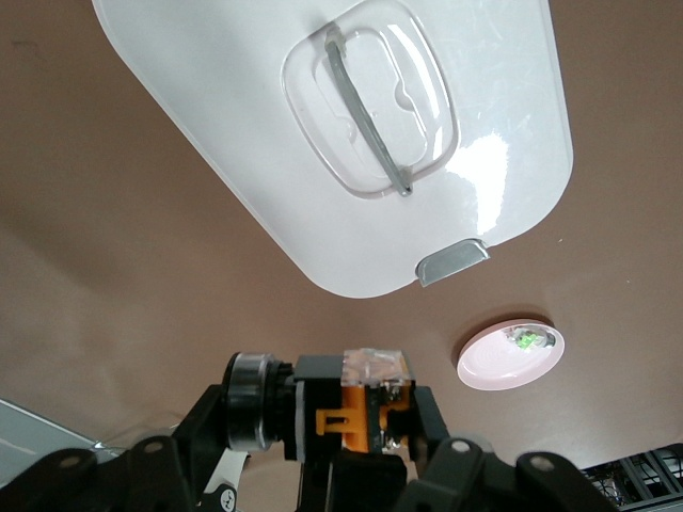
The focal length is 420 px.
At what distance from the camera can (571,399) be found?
0.860m

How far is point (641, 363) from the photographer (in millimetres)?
794

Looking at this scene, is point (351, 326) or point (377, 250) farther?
point (351, 326)

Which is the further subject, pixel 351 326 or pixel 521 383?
pixel 521 383

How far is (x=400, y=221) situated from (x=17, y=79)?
378 millimetres

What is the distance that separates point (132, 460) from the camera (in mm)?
106

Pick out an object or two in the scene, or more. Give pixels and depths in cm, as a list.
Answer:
- orange switch (359, 410): 13.5 cm

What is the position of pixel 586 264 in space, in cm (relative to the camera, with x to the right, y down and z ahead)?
(35.5, 0.5, 60.4)

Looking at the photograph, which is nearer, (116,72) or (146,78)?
(146,78)

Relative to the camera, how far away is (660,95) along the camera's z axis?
44.7 centimetres

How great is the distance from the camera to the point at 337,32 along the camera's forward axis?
24.0cm

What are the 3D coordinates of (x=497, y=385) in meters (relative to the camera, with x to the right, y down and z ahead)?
(0.286, 0.234, 0.771)

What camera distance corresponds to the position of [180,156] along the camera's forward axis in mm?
445

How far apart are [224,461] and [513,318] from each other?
0.606m

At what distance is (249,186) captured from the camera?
305 mm

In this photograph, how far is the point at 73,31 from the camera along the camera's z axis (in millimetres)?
362

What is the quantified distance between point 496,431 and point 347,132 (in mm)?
863

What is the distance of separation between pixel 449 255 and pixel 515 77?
0.487ft
